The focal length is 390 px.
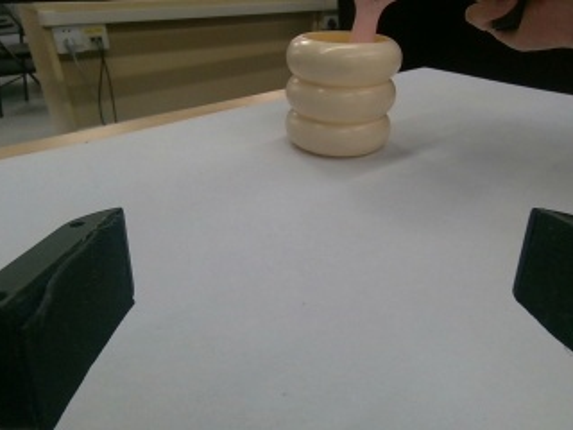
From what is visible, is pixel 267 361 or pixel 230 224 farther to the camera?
pixel 230 224

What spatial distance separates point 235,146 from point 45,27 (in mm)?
1273

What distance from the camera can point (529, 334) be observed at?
0.627 feet

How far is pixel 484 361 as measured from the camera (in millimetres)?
177

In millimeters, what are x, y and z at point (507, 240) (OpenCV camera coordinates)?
(148, 17, 261)

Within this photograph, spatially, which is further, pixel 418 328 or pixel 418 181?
pixel 418 181

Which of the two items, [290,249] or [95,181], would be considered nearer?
[290,249]

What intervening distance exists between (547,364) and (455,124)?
345 millimetres

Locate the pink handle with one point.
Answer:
(366,18)

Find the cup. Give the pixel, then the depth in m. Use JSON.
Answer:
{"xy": [341, 95], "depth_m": 0.336}

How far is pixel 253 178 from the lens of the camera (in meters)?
0.34

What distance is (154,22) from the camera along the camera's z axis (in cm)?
144.5

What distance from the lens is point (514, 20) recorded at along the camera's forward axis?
12.96 inches

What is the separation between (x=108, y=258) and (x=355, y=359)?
0.433 ft

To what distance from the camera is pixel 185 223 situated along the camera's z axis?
0.28 m

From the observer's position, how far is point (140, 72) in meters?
1.49

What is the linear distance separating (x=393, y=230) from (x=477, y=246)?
0.05m

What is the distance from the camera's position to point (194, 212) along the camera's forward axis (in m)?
0.29

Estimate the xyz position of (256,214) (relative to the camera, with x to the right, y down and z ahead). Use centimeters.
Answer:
(-2.2, -0.1, 28.6)
